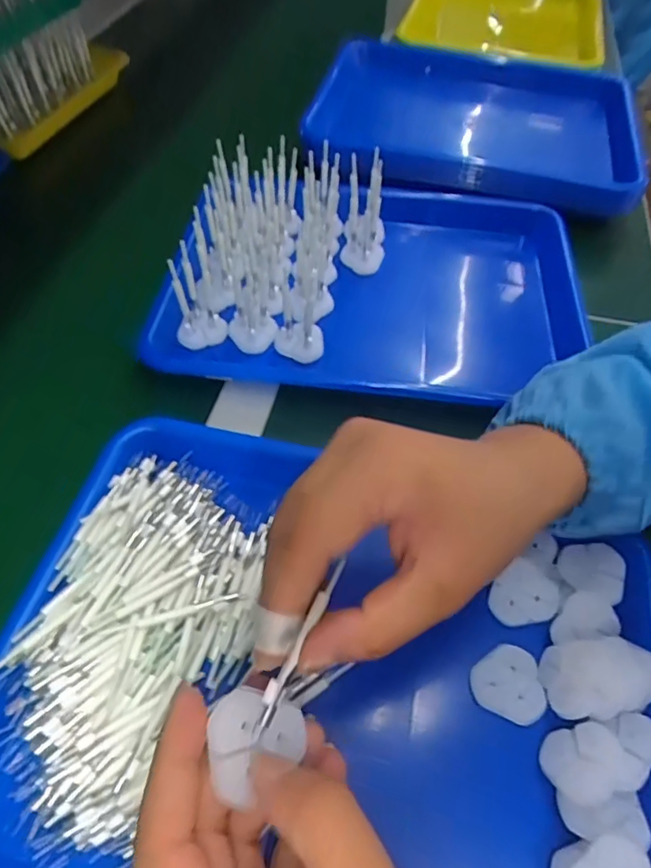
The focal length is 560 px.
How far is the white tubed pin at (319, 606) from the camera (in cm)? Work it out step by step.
Opposite edges: (344, 564), (257, 724)
Actual size ≈ 6.9 cm
Apparent size = √((344 − 257)² + (724 − 564)²) = 182 px
Depth = focal length × actual size ÷ apparent size = 560 × 6.9 ÷ 182 = 21.2 cm
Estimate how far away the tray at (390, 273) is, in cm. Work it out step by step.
Opposite edges: (157, 295), (589, 338)
Actual size ≈ 36.4 cm
Apparent size = √((589 − 157)² + (338 − 295)²) = 434 px
Depth = focal length × actual size ÷ apparent size = 560 × 36.4 ÷ 434 = 47.0 cm
